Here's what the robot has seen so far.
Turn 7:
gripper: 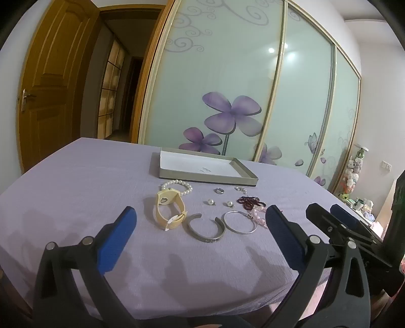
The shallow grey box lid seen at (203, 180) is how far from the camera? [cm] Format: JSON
{"estimate_cm": 41.2}
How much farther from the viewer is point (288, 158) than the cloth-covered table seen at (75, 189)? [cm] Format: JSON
{"estimate_cm": 101.7}
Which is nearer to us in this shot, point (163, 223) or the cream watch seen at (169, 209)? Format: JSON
{"estimate": "point (163, 223)"}
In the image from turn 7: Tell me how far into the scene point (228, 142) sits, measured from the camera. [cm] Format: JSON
{"estimate_cm": 104.6}
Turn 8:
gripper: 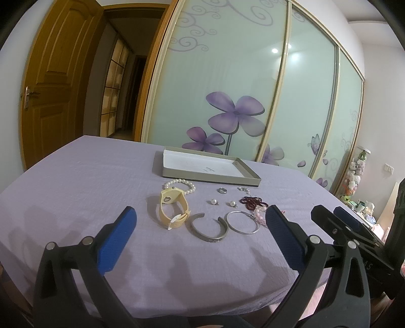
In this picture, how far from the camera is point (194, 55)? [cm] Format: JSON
{"estimate_cm": 76.9}
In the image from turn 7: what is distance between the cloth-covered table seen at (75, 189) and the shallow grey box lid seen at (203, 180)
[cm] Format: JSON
{"estimate_cm": 31.4}
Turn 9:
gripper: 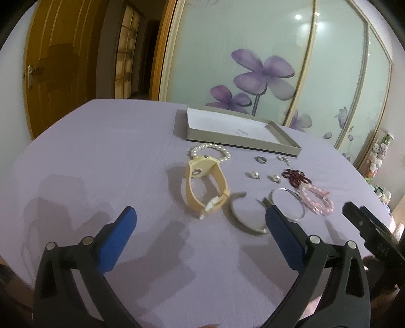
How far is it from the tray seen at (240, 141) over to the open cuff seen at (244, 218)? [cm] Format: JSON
{"estimate_cm": 18.2}
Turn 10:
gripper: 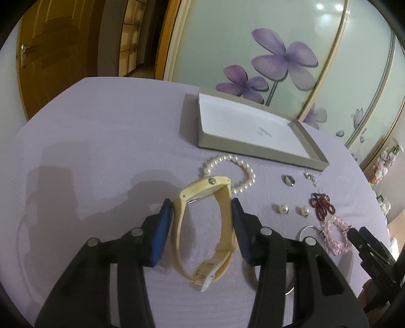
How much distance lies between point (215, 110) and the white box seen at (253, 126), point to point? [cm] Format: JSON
{"estimate_cm": 8.9}
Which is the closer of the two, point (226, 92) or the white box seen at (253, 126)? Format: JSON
{"estimate": "white box seen at (253, 126)"}
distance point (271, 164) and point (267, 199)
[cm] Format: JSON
{"estimate_cm": 7.6}
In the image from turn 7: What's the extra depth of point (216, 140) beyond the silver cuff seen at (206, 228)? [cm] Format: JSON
{"estimate_cm": 76.7}
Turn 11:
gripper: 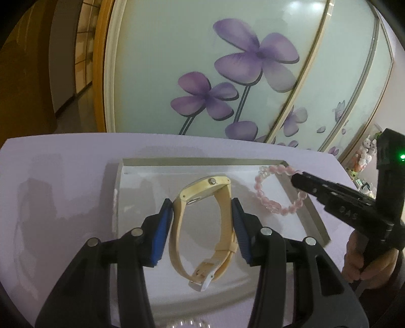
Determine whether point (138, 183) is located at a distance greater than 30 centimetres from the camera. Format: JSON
{"estimate": false}
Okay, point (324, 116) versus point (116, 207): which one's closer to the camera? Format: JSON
{"estimate": "point (116, 207)"}
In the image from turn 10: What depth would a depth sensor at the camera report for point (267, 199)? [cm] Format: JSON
{"estimate_cm": 19.0}
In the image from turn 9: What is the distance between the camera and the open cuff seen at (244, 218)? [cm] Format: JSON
{"estimate_cm": 18.0}
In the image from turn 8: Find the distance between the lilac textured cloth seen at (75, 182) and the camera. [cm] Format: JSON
{"estimate_cm": 25.6}
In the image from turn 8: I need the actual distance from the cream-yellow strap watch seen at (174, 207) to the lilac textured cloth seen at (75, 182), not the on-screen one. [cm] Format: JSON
{"estimate_cm": 22.8}
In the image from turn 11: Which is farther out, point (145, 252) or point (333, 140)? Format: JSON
{"estimate": "point (333, 140)"}
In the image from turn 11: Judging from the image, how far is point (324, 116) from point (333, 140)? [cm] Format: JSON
{"estimate_cm": 39.1}
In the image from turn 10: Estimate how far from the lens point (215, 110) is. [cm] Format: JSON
{"estimate_cm": 32.2}
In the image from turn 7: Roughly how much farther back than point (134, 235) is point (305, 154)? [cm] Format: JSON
{"estimate_cm": 110.1}
